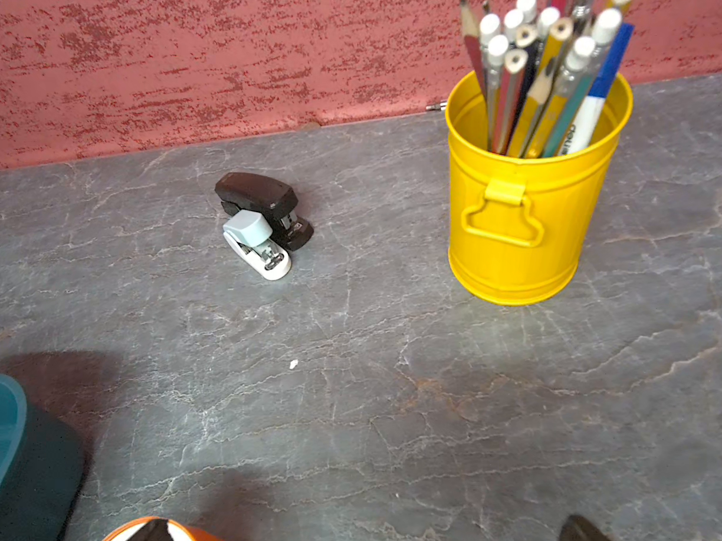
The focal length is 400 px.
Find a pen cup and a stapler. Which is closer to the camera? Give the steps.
Pen cup: at (522, 204), depth ≈ 20.4 cm
Stapler: at (246, 192), depth ≈ 33.8 cm
Depths: 20.4 < 33.8
Answer: pen cup
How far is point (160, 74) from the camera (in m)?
0.458
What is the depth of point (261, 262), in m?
0.338
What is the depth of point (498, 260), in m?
0.249
